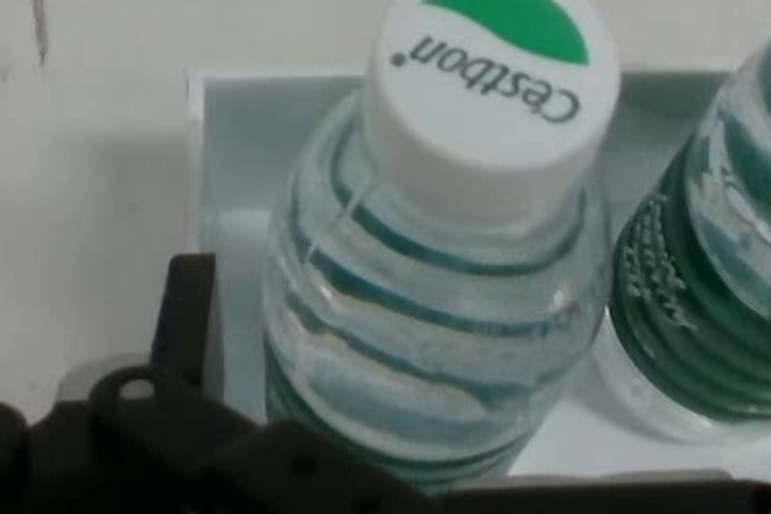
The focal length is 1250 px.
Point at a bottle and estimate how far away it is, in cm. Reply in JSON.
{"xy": [436, 268], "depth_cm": 17.8}
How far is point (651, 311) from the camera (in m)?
0.280
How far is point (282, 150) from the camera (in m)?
0.326
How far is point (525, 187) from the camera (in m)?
0.158
